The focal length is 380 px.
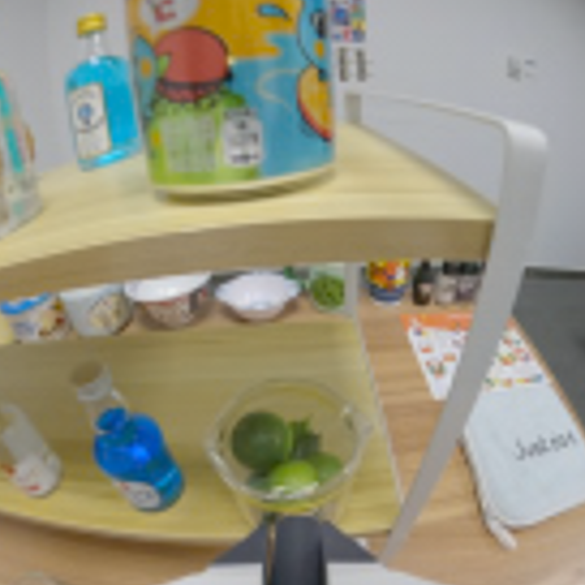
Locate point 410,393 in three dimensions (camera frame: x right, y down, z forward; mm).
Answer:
(155, 128, 458)

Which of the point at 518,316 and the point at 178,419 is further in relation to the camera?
the point at 518,316

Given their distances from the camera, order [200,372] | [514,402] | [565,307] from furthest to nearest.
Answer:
[565,307], [514,402], [200,372]

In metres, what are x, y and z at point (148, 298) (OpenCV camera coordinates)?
(-0.214, 0.005, 0.533)

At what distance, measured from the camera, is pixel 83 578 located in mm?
248

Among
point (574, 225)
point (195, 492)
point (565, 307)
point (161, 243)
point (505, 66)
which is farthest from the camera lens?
point (574, 225)

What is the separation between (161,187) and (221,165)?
21 millimetres

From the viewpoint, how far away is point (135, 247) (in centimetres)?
7.9

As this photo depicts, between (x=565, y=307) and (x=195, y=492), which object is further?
(x=565, y=307)

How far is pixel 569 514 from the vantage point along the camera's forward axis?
0.906 ft

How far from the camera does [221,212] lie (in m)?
0.085

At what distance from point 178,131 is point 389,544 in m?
0.217

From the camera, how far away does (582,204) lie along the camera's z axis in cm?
193.1

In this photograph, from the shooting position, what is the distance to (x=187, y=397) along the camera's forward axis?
0.261 m

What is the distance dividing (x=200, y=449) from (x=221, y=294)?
398 millimetres

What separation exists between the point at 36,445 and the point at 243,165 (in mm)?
211

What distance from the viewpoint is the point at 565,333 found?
5.407 ft

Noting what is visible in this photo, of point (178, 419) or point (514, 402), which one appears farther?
point (514, 402)

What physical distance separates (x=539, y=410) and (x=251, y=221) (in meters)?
0.479

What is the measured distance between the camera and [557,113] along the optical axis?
5.329 feet

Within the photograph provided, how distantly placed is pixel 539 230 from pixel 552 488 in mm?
2294

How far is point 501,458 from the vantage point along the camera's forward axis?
1.107 feet

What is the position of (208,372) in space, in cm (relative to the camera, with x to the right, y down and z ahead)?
(-6.5, 6.1, 28.3)
